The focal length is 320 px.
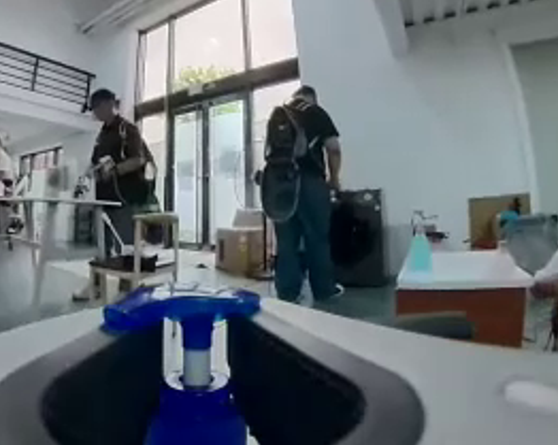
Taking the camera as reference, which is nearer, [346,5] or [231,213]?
[346,5]

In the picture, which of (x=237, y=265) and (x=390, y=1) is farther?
(x=237, y=265)

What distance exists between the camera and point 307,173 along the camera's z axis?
2.469 meters

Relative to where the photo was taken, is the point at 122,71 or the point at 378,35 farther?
the point at 122,71

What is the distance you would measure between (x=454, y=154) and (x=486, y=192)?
0.513 metres

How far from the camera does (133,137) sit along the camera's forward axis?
2.041 metres

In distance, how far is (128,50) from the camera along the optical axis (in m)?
5.263

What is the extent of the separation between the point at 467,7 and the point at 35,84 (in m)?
6.825

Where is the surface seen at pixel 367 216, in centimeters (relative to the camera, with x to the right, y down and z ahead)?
(84.2, -4.7, 317.0)

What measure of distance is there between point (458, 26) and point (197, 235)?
4.509 m

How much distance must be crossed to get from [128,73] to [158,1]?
1556mm

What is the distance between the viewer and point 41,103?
446.5cm

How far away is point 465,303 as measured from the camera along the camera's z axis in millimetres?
1001

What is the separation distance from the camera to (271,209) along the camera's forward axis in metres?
2.484

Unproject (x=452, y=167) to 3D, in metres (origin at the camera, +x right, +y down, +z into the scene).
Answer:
(1.862, -0.513, 3.371)

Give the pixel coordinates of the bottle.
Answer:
(197, 435)

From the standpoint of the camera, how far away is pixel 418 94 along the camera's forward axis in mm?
3425

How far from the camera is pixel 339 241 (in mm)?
3300
